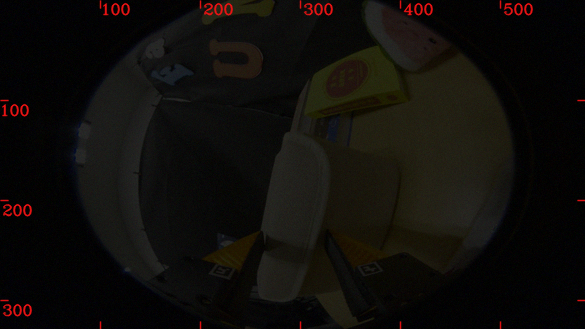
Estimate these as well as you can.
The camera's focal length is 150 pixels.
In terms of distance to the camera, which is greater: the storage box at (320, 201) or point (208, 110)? point (208, 110)
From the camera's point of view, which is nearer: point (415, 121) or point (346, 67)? point (415, 121)
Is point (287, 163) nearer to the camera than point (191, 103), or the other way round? point (287, 163)
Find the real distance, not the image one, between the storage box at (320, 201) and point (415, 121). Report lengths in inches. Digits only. 7.9
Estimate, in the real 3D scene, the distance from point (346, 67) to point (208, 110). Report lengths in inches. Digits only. 39.8
